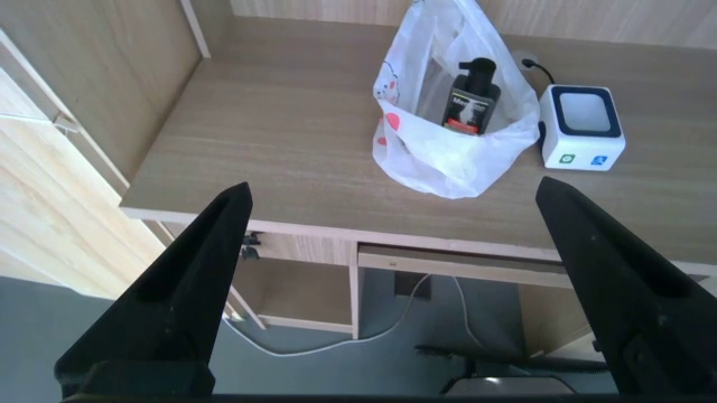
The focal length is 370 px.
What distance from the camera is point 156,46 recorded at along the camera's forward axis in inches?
21.23

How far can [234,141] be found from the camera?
536mm

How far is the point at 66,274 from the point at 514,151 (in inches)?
40.62

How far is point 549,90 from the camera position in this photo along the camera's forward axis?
513mm

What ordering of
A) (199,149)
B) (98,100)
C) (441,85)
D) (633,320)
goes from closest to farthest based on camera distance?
(633,320), (98,100), (199,149), (441,85)

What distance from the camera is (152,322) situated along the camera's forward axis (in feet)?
0.249

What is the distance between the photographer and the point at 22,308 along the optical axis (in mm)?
1111

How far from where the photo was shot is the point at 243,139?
0.539 metres

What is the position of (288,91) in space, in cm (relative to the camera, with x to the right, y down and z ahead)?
(-10.9, -18.7, 60.1)

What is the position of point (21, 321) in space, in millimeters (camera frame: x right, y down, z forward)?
(-972, 332, 1089)

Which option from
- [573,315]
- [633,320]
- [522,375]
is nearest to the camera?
[633,320]

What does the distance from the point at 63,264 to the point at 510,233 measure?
943mm

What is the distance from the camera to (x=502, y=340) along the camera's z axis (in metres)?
1.040

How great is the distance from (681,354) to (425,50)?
53.3 cm

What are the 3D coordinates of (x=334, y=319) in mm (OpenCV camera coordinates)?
(-56, 290, 972)

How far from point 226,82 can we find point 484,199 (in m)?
0.444

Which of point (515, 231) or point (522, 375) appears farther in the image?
point (522, 375)

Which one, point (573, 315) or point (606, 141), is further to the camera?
point (573, 315)

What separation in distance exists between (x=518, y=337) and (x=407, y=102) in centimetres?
82.2

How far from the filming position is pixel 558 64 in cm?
65.1

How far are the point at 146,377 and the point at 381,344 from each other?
1.035 metres

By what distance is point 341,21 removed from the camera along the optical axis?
27.82 inches

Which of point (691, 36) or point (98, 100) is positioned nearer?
point (98, 100)
